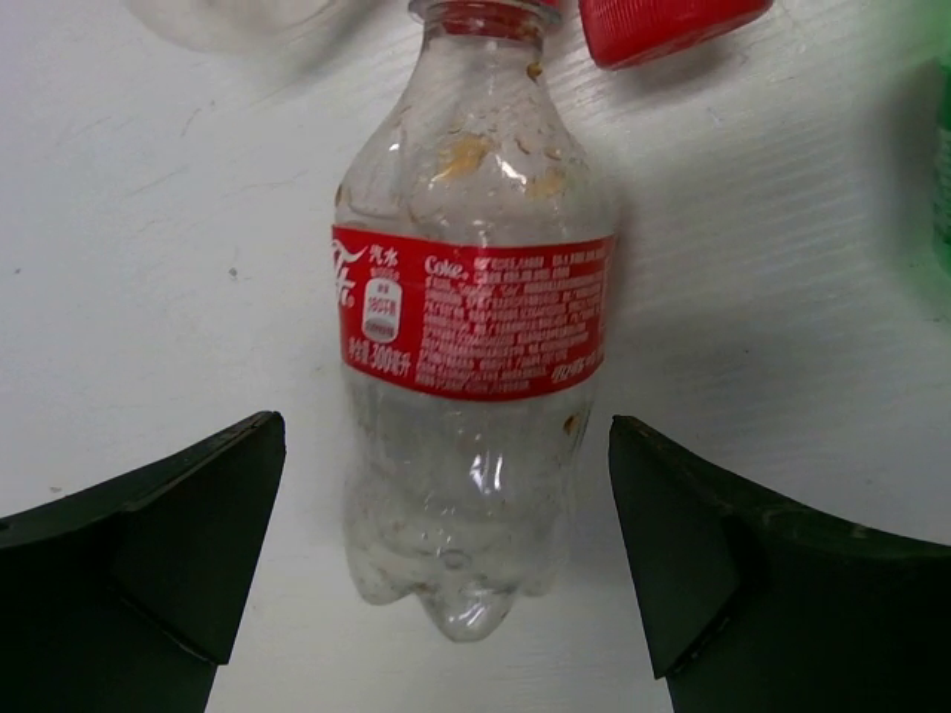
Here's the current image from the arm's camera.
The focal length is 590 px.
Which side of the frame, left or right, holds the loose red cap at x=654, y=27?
Right
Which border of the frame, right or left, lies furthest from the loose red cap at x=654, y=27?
Left
